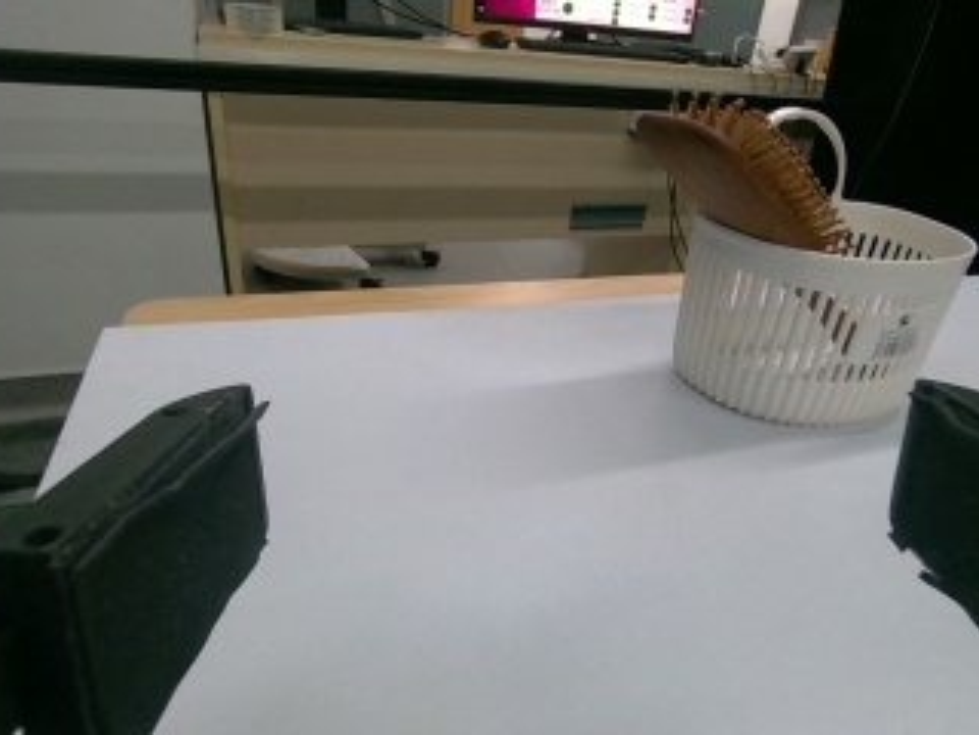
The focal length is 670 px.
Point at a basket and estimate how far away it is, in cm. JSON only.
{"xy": [806, 326], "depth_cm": 33.8}
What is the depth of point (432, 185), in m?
1.50
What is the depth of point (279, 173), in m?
1.37
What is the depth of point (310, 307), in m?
0.51
